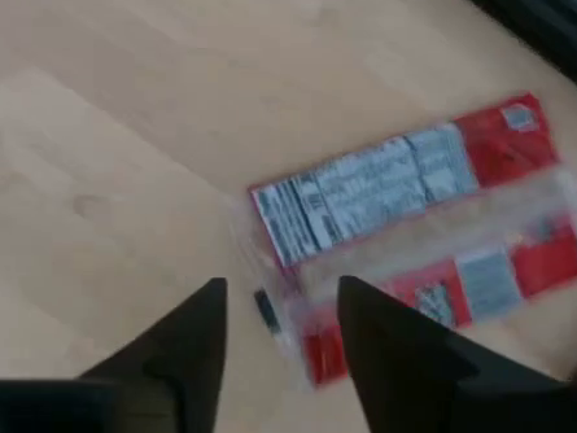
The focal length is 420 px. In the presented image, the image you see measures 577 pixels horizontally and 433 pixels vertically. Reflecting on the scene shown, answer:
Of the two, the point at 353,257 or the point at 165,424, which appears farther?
the point at 353,257

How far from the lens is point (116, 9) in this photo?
7.32 inches

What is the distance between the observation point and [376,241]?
0.206 metres

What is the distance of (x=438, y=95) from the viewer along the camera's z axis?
0.224m

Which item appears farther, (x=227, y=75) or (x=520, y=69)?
(x=520, y=69)

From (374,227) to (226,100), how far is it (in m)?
0.092

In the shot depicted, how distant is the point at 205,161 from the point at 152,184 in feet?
0.089

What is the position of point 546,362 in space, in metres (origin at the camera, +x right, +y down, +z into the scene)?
(0.136, 0.077, 0.238)

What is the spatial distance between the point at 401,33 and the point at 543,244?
0.130m

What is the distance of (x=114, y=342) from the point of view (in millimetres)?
185

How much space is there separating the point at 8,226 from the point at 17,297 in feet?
0.106

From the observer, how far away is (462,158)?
0.711 feet

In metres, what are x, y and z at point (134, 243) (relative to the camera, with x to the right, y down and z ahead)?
(-0.071, 0.012, 0.187)

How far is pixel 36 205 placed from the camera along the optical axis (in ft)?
0.580

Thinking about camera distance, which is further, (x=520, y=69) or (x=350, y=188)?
(x=520, y=69)

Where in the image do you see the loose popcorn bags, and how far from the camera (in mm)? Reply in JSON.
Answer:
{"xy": [414, 232], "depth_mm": 216}

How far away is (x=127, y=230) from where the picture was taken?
0.186 metres

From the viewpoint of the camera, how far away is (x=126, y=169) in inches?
7.35
